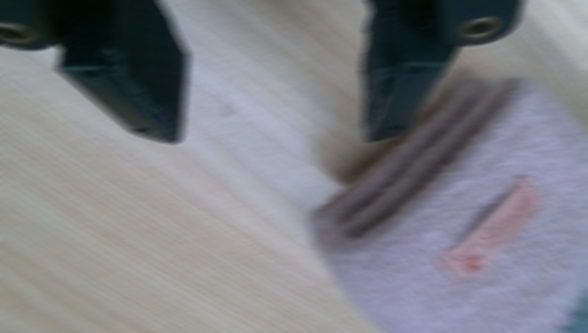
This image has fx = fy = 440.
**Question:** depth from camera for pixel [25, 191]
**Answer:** 7.0 inches or so.

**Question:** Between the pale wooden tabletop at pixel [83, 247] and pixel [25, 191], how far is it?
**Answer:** Around 1.3 inches, point to point.

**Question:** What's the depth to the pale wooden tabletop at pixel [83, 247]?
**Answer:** About 7.5 inches from the camera.

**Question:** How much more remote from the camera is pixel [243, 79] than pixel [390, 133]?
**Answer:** My estimate is 2.2 inches.

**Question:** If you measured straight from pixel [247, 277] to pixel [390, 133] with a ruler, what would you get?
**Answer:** It comes to 4.7 inches.

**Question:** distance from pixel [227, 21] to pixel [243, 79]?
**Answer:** I get 0.8 inches.

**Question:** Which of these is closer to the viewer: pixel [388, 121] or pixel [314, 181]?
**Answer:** Pixel [388, 121], by the look of it.

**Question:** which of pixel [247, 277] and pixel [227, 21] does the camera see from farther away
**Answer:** That's pixel [247, 277].

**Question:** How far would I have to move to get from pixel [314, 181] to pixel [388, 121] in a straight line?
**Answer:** Around 3.2 inches, point to point.

